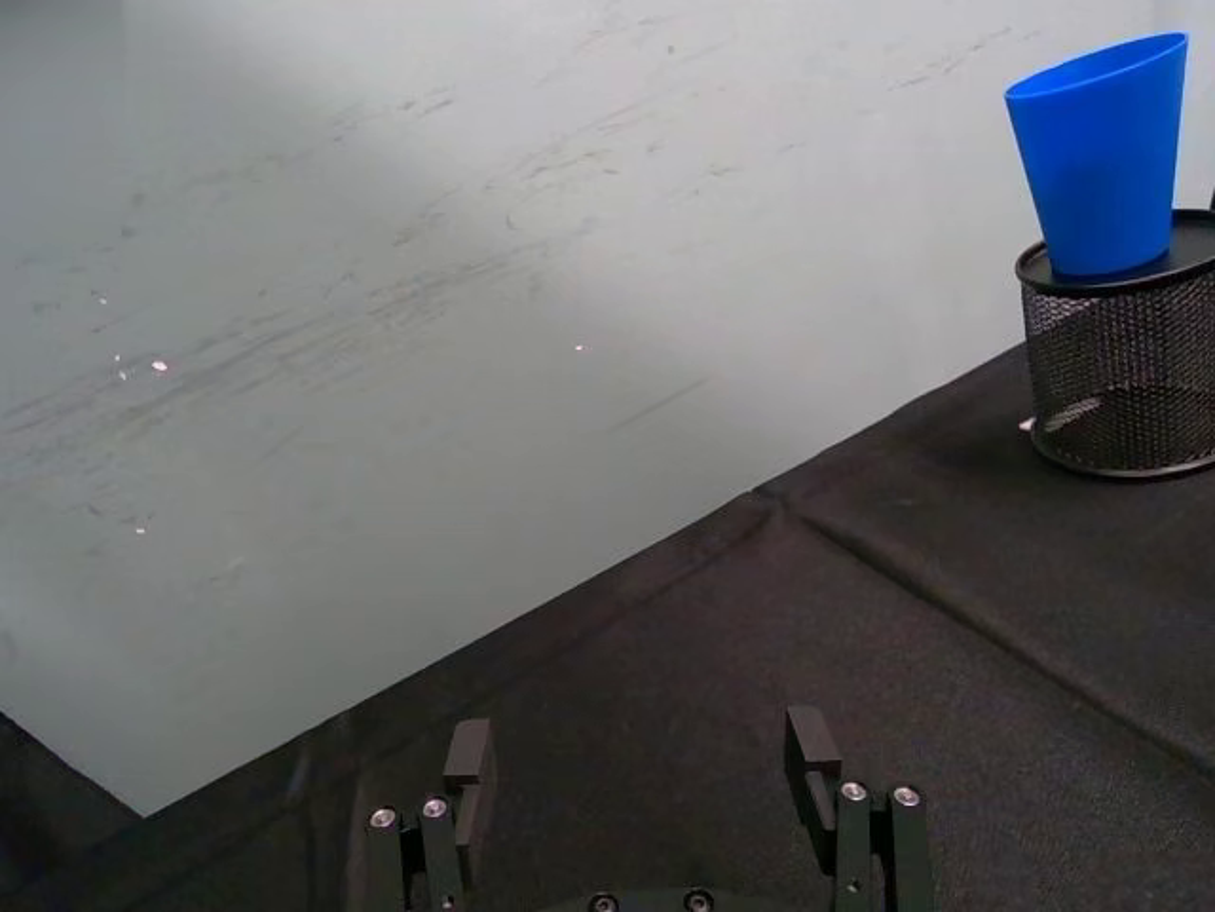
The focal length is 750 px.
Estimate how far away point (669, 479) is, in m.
0.79
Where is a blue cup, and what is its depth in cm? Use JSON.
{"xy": [1098, 114], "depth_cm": 28.6}
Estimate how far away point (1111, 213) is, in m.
0.30
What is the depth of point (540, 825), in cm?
29.7
